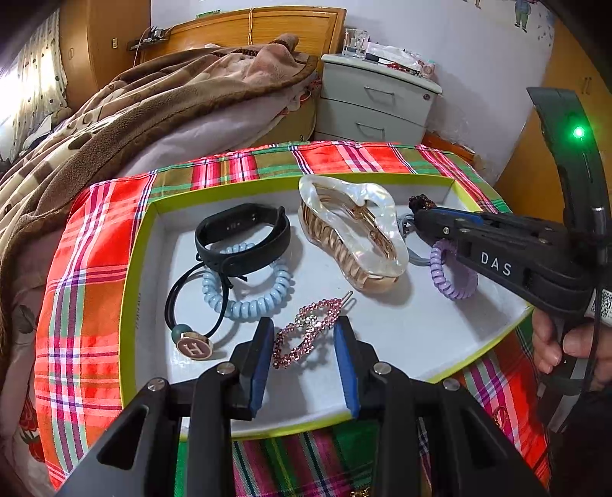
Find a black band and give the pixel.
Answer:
(241, 237)

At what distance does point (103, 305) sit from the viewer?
0.122m

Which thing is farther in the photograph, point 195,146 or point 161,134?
point 195,146

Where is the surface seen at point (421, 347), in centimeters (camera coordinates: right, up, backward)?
(7.4, -5.3, -12.8)

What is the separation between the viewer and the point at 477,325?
0.450 ft

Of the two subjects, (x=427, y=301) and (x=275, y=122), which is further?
(x=275, y=122)

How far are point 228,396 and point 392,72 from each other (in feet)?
2.753

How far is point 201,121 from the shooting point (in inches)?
13.92

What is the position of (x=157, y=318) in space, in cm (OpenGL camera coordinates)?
(-9.0, -3.4, -12.3)

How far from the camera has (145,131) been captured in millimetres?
290

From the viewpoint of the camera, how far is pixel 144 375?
93 millimetres

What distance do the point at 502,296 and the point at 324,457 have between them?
0.190 meters

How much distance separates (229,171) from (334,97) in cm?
66.4

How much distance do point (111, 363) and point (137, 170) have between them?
0.312m

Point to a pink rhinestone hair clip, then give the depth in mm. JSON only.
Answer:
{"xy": [306, 331], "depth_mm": 126}

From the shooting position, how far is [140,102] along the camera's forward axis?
0.506 m

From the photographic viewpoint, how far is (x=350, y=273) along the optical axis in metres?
0.143

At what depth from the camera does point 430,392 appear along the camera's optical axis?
6.4cm

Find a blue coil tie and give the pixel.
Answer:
(249, 291)

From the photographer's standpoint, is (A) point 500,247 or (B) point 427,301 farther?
(B) point 427,301
